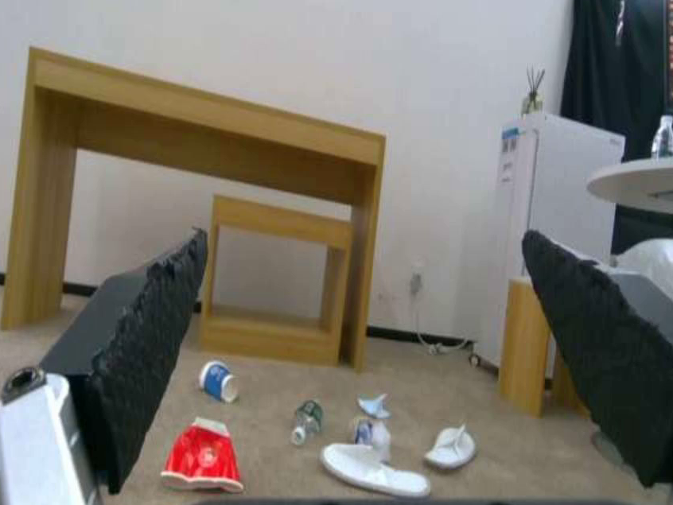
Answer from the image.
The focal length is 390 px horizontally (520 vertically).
Quick check: how far is pixel (642, 131) from pixel (427, 182)? Use metres. Just the number. 1.76
what is distance of pixel (642, 131) to the camera
Use metres. Just the number. 2.83
Where along the depth axis is pixel (577, 456), counting from the camera? Use metres. Just the number. 1.31
How far off is pixel (226, 63) from whoever took this picture? Use metres. Just the number. 2.18
whats closer to the camera pixel (52, 60) or pixel (361, 120) pixel (52, 60)
Could you estimate how far pixel (427, 182) is from the camera? Use metres. Just the number. 2.48
I want to know how far pixel (165, 95) is from the camera. Use metres. Just the number. 1.51
How far is pixel (165, 95) to pixel (226, 63)? Use metres. Just the number. 0.75
